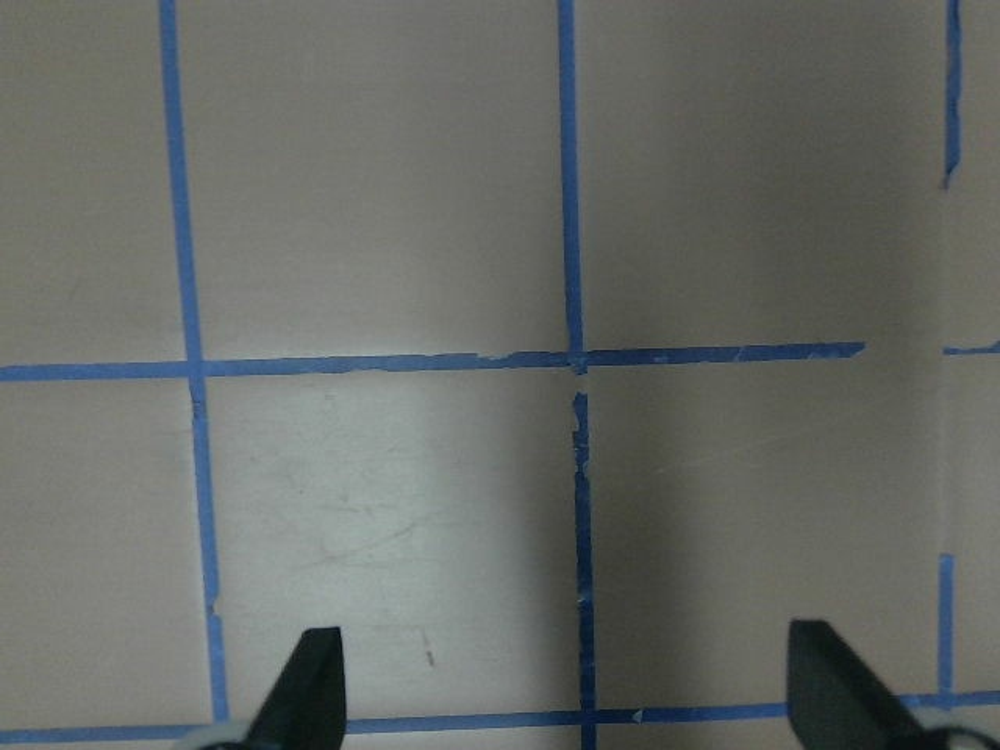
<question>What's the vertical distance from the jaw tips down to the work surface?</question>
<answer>300 mm</answer>
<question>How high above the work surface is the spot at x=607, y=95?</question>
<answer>0 mm</answer>
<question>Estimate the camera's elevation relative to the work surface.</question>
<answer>454 mm</answer>
